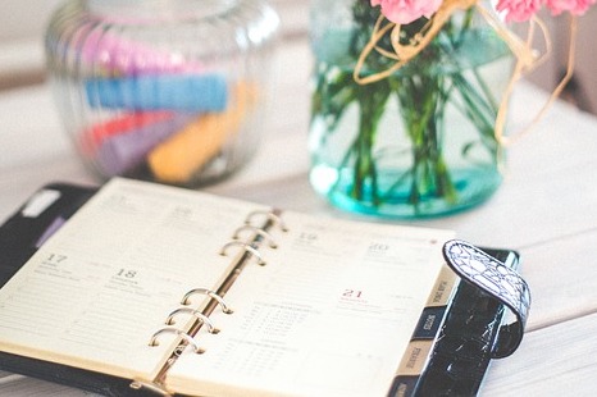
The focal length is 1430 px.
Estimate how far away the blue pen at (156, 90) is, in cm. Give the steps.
Opposite edges: (85, 92), (227, 92)
True span across the view ≈ 8.2 cm
Span in pixels = 227 - 85 = 142 px
Distance from the camera = focal length · true span / span in pixels = 1430 · 8.2 / 142 = 82.6 cm
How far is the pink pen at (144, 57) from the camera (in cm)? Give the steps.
Opposite edges: (89, 33), (202, 70)
True span across the view ≈ 6.8 cm
Span in pixels = √((202 - 89)² + (70 - 33)²) = 119 px
Distance from the camera = focal length · true span / span in pixels = 1430 · 6.8 / 119 = 81.7 cm
